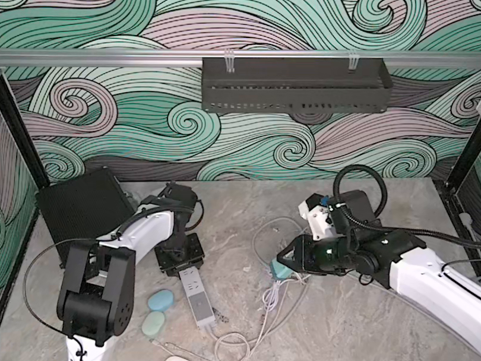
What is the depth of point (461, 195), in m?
1.257
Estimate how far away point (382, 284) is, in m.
0.624
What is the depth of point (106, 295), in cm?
60.0
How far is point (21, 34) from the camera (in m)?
0.948
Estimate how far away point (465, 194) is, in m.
1.230
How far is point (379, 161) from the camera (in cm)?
123.1
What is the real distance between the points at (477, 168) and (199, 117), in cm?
76.3
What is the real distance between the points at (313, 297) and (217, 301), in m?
0.226
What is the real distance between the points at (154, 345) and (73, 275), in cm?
36.8
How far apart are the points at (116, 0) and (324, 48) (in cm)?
46.0
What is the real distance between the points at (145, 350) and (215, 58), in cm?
65.2
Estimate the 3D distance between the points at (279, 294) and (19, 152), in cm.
77.7
